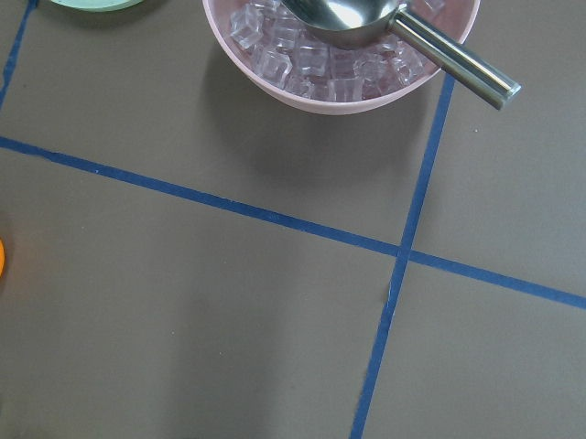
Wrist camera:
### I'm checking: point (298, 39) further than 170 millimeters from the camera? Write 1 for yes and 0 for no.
1

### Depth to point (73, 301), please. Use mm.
379

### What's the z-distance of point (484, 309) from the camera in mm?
371

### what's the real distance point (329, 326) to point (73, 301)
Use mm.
229

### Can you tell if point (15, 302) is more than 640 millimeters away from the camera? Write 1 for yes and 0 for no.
0

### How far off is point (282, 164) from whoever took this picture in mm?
386

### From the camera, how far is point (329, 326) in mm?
373

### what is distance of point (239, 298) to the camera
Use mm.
376

